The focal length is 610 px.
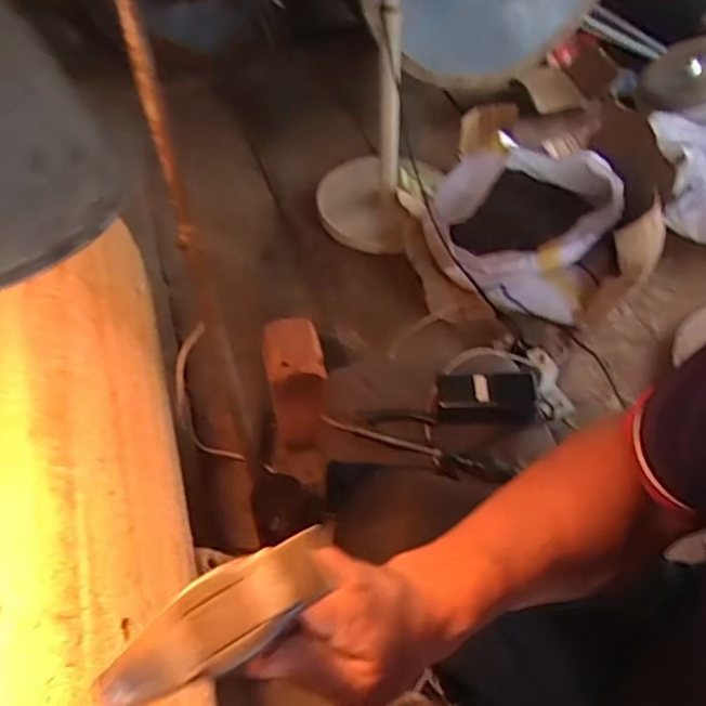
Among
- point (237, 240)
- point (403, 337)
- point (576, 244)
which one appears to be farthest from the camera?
point (237, 240)

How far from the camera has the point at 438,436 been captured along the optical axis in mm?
800

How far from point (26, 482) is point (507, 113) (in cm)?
129.9

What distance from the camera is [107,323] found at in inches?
21.66

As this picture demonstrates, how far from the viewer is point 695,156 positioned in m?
1.246

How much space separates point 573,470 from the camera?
0.408m

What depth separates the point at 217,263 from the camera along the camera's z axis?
1.314m

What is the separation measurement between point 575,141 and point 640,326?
1.787 ft

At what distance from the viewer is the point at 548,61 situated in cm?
156.9

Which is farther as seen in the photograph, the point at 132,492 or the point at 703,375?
the point at 132,492

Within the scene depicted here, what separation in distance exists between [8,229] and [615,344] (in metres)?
1.200

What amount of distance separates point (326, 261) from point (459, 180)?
0.336 m

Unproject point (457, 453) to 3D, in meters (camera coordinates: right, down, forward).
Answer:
(0.133, 0.127, 0.781)

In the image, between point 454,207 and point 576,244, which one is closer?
point 576,244

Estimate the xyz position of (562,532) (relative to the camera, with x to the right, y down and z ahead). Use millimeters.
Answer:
(134, 114, 392)

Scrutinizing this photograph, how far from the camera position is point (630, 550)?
401mm

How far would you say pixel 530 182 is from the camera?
4.075 feet

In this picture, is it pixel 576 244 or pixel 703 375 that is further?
pixel 576 244

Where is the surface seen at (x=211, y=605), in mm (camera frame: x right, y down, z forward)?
(-45, 81, 196)

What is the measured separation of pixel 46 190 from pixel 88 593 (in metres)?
0.284

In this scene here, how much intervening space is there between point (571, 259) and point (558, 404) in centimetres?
25.1

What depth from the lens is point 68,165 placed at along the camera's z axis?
6.39 inches

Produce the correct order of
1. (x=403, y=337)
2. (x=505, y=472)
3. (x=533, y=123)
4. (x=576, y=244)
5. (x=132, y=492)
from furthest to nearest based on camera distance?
(x=533, y=123)
(x=403, y=337)
(x=576, y=244)
(x=505, y=472)
(x=132, y=492)
